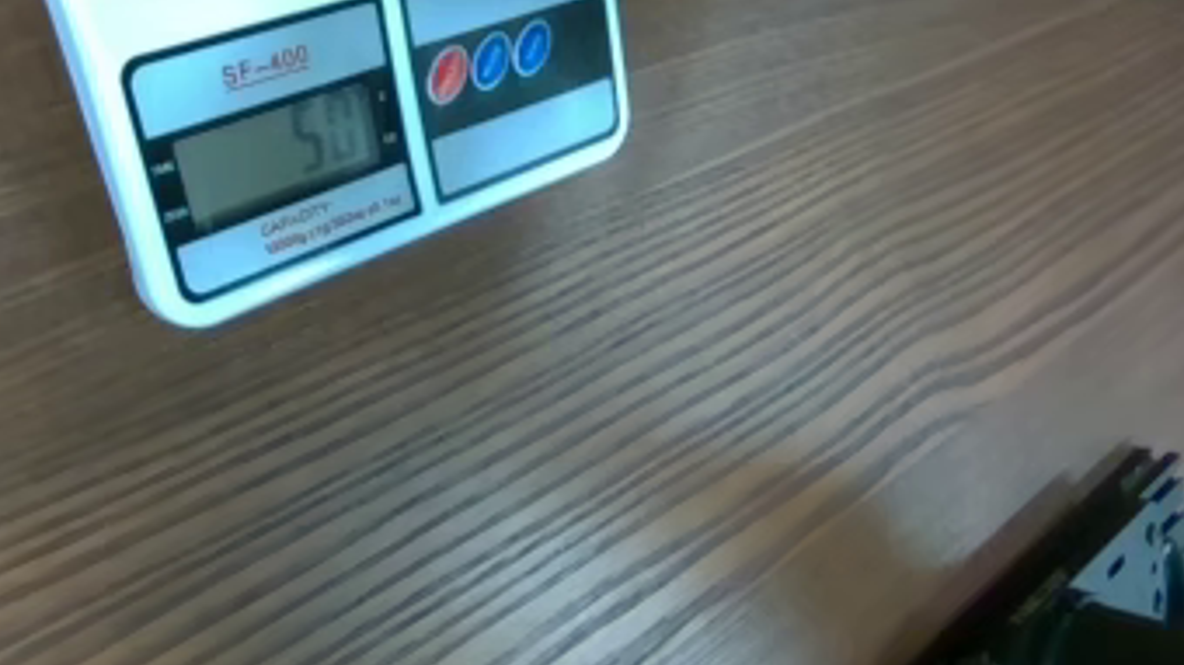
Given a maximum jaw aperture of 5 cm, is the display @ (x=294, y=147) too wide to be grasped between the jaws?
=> No
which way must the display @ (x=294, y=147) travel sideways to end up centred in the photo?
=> Right
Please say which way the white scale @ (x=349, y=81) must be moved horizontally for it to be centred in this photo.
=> Right
